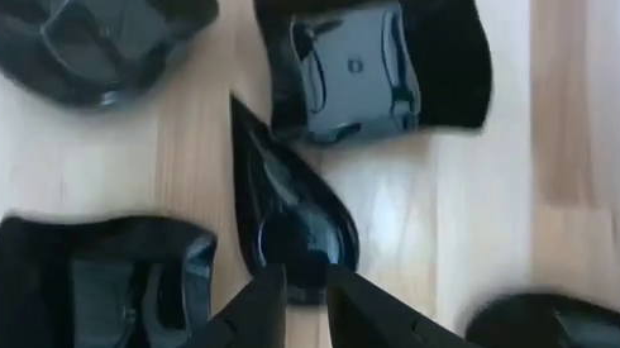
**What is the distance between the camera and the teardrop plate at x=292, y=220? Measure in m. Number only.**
0.180

